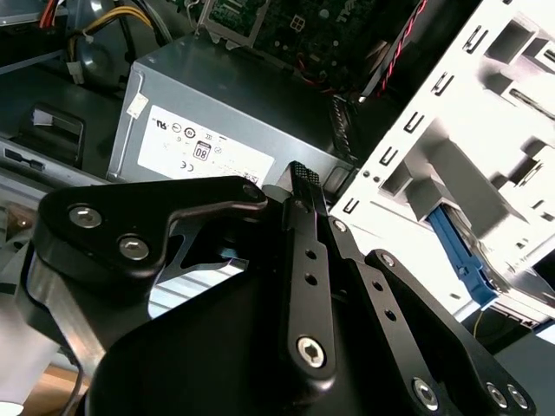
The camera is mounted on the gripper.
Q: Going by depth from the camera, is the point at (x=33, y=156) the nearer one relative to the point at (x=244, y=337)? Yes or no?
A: no
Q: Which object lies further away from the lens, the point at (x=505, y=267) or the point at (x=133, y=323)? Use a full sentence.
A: When the point at (x=505, y=267) and the point at (x=133, y=323) are compared by camera distance, the farther is the point at (x=505, y=267).
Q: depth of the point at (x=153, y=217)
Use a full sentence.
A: The point at (x=153, y=217) lies at roughly 3.3 inches from the camera.
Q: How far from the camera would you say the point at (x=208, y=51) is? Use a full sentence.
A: Along the camera's viewing axis, the point at (x=208, y=51) is 10.1 inches out.
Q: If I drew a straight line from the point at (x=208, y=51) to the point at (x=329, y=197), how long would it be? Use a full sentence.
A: In the real scene, the point at (x=208, y=51) and the point at (x=329, y=197) are separated by 5.7 inches, point to point.
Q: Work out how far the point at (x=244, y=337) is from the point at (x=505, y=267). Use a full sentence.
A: The direct distance between the point at (x=244, y=337) and the point at (x=505, y=267) works out to 12.3 inches.
